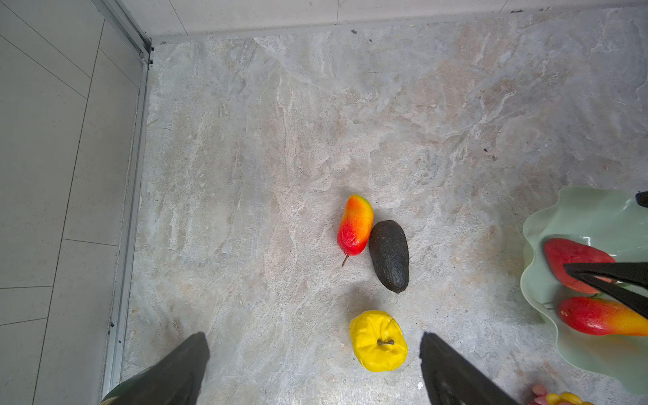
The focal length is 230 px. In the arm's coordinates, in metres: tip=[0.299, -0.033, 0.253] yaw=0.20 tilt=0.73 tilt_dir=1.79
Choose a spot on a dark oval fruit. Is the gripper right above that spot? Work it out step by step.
Dark oval fruit: at (388, 242)
Going straight down, the gripper lands at: (317, 293)
Gap right in the image ≈ 0.098 m
Gap up in the image ≈ 0.064 m
Image right, in the arm's axes = (cos(yaw), sin(yaw)) = (cos(0.20), sin(0.20)) = (0.980, 0.199)
Image up, in the arm's axes = (-sin(yaw), cos(yaw)) = (-0.199, 0.980)
Move = gap right · image right + gap up · image up = 0.098 · (0.980, 0.199) + 0.064 · (-0.199, 0.980) = (0.083, 0.082) m
Goal = tip + move = (0.299, -0.033) + (0.083, 0.082) = (0.382, 0.049) m
Length of the move = √(0.083² + 0.082²) = 0.117 m
Lined up (within 0.02 m)? 0.117 ≥ 0.02, so no
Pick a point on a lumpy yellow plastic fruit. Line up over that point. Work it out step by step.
Lumpy yellow plastic fruit: at (379, 343)
Going straight down, the gripper lands at: (317, 293)
Gap right in the image ≈ 0.073 m
Gap up in the image ≈ -0.048 m
Image right, in the arm's axes = (cos(yaw), sin(yaw)) = (cos(0.20), sin(0.20)) = (0.980, 0.199)
Image up, in the arm's axes = (-sin(yaw), cos(yaw)) = (-0.199, 0.980)
Move = gap right · image right + gap up · image up = 0.073 · (0.980, 0.199) + (-0.048) · (-0.199, 0.980) = (0.081, -0.033) m
Goal = tip + move = (0.299, -0.033) + (0.081, -0.033) = (0.380, -0.066) m
Length of the move = √(0.081² + (-0.033)²) = 0.087 m
Lined up already (within 0.02 m)? 0.087 ≥ 0.02, so no
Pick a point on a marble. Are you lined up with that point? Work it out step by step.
Marble: at (451, 120)
Going straight down, the gripper lands at: (317, 293)
Gap right in the image ≈ 0.230 m
Gap up in the image ≈ 0.260 m
Image right, in the arm's axes = (cos(yaw), sin(yaw)) = (cos(0.20), sin(0.20)) = (0.980, 0.199)
Image up, in the arm's axes = (-sin(yaw), cos(yaw)) = (-0.199, 0.980)
Move = gap right · image right + gap up · image up = 0.230 · (0.980, 0.199) + 0.260 · (-0.199, 0.980) = (0.174, 0.301) m
Goal = tip + move = (0.299, -0.033) + (0.174, 0.301) = (0.473, 0.268) m
Length of the move = √(0.174² + 0.301²) = 0.348 m
Lined up (within 0.02 m)? 0.348 ≥ 0.02, so no
